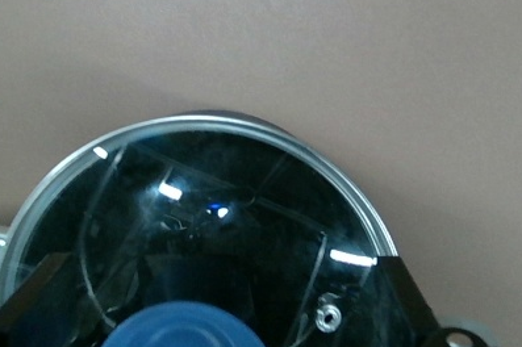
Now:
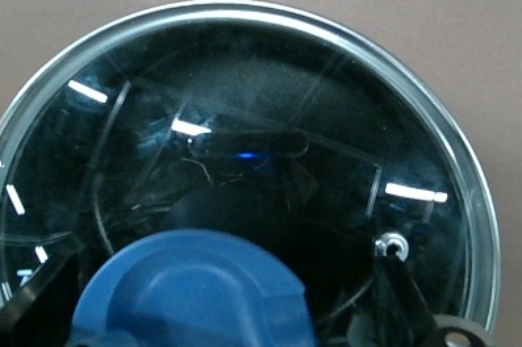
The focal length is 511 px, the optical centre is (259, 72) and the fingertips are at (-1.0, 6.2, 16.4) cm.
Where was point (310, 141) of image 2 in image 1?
[268, 208]
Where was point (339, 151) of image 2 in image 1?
[291, 217]
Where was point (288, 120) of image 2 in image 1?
[253, 187]
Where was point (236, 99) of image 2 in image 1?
[211, 169]
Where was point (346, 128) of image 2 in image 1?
[297, 199]
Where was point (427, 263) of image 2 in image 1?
[358, 323]
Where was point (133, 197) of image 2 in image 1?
[126, 247]
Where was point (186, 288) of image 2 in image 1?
[178, 343]
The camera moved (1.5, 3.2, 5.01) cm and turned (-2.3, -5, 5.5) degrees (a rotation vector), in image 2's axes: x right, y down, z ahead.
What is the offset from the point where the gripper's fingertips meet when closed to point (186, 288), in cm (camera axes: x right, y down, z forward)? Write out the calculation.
In image 1: (178, 343)
Lens distortion: small
Without the rotation = (178, 343) rotated by (2.3, 5, -5.5) degrees = (249, 320)
Parallax in x = 249 − 186 = 63 px
Pixels from centre = 249 − 259 = -10 px
Depth = (focal length × move right − pixels from centre × move ahead) ÷ parallax = (511 × 1.5 − (-10) × 5.01) ÷ 63 = (766.5 − (-50.1)) ÷ 63 = 816.6 ÷ 63 = 13.0 cm
Right of the camera = (x − centre x) × depth ÷ focal length = (186 − 259) × 13.0 ÷ 511 = -1.9 cm
Down from the camera = (y − centre y) × depth ÷ focal length = (288 − 72) × 13.0 ÷ 511 = 5.5 cm
Offset = (right, down, depth) − fingertips = (-1.9, 5.5, 13.0) − (-1.0, 6.2, 16.4) = (-0.9, -0.7, -3.4) cm
Between the fingers? maybe
